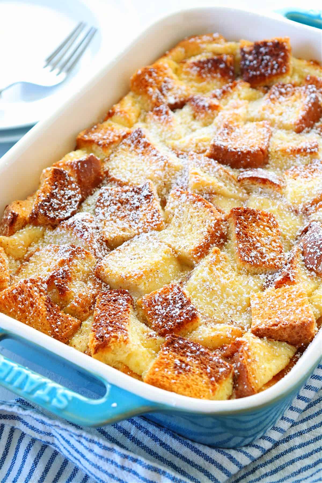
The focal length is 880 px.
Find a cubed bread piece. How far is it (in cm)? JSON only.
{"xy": [190, 370], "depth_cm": 40.5}
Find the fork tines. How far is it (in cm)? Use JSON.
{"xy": [70, 50], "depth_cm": 60.9}
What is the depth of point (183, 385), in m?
0.398
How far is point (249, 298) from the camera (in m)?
0.440
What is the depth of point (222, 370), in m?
0.406
